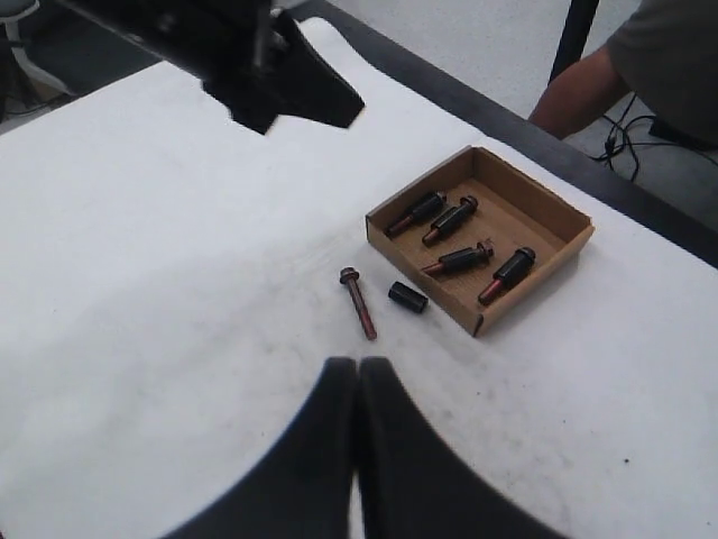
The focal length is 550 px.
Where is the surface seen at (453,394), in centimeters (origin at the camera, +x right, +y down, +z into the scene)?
(7.8, 12.3, 45.7)

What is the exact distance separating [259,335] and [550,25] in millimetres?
1910

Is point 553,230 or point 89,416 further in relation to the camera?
point 553,230

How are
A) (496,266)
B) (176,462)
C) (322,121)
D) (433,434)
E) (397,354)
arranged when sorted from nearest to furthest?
1. (433,434)
2. (322,121)
3. (176,462)
4. (397,354)
5. (496,266)

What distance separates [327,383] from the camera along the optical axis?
103 millimetres

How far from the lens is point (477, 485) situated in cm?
7.2

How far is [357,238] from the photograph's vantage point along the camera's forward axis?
56.0 centimetres

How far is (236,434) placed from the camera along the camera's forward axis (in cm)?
44.3

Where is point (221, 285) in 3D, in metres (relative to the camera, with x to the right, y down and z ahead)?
(-0.132, 0.039, 0.530)

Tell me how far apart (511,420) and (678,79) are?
0.797 m

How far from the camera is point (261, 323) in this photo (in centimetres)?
50.3

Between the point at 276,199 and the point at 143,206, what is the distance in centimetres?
14.5

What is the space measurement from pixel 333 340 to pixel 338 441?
0.412 m

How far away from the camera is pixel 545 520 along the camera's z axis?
0.398 m

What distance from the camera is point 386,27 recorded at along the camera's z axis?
2027 mm

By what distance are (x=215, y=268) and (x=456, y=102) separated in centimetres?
35.8

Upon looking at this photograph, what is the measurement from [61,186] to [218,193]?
7.09 inches

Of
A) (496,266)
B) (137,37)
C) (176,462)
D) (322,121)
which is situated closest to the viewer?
(137,37)

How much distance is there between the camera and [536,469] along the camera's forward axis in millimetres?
419

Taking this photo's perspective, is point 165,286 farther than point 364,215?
No

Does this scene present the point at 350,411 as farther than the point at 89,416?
No

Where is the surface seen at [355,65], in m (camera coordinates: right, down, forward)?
(-0.006, -0.239, 0.735)

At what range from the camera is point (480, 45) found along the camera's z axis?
1940 mm
